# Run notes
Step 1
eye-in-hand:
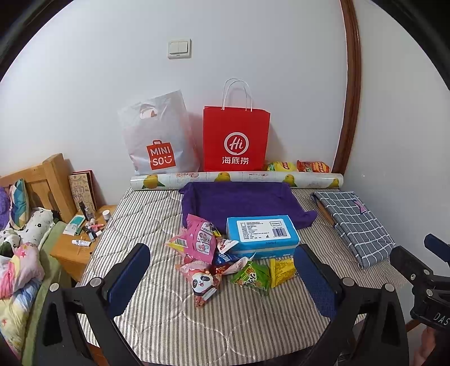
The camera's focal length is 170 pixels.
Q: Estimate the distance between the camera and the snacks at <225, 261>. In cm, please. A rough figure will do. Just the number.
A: 31
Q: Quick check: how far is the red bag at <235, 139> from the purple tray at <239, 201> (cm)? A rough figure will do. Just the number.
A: 21
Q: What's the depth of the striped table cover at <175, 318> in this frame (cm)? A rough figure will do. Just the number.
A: 24
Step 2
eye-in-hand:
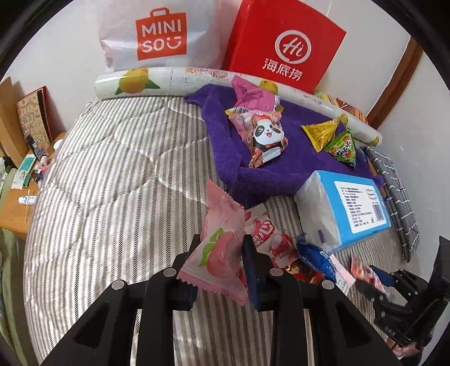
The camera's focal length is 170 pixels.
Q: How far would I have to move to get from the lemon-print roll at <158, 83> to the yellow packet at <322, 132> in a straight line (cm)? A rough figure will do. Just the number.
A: 32
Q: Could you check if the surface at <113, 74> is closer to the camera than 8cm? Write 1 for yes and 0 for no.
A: 0
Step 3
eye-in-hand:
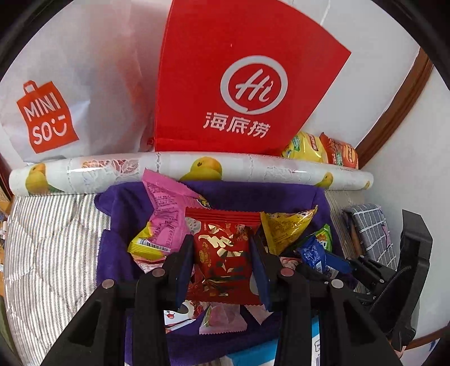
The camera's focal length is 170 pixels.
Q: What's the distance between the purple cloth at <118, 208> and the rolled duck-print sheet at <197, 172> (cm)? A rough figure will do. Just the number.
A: 10
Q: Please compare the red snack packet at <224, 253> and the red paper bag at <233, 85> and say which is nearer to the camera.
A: red snack packet
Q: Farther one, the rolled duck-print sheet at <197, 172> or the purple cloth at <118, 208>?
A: rolled duck-print sheet
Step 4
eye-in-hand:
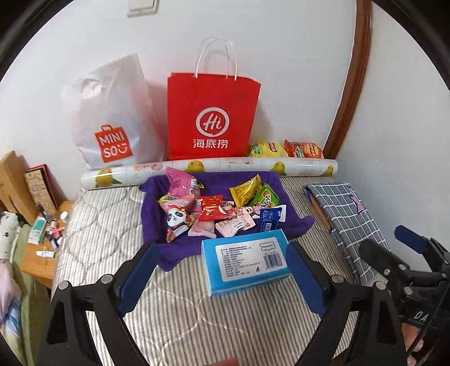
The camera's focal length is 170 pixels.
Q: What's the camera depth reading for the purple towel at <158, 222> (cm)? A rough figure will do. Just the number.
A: 33
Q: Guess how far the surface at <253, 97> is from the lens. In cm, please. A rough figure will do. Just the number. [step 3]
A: 19
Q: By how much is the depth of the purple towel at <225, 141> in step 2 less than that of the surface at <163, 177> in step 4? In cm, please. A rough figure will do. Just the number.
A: 23
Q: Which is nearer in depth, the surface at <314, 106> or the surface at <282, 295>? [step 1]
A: surface at <282, 295>
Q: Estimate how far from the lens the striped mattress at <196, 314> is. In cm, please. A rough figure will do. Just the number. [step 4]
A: 24
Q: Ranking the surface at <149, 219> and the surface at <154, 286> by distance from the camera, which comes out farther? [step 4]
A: surface at <149, 219>
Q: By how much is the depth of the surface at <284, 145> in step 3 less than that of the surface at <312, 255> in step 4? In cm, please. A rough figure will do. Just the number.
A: 7
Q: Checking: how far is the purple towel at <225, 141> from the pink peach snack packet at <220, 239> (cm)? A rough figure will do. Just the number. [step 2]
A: 12
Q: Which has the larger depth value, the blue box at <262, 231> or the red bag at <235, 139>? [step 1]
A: red bag
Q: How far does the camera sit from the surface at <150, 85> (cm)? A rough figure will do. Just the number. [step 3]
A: 21
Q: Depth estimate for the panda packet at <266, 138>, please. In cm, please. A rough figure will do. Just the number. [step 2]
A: 19
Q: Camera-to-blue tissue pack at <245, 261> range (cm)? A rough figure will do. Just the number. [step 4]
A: 26
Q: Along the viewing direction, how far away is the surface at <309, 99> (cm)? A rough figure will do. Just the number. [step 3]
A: 19
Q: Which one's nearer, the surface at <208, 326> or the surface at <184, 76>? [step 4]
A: surface at <208, 326>
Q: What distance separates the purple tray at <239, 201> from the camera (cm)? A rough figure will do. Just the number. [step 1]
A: 55
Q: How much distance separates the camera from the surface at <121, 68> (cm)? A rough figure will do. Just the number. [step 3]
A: 13
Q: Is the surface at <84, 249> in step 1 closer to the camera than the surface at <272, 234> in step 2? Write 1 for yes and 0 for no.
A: 0
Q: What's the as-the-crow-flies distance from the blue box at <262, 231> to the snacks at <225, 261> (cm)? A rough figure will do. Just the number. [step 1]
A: 11
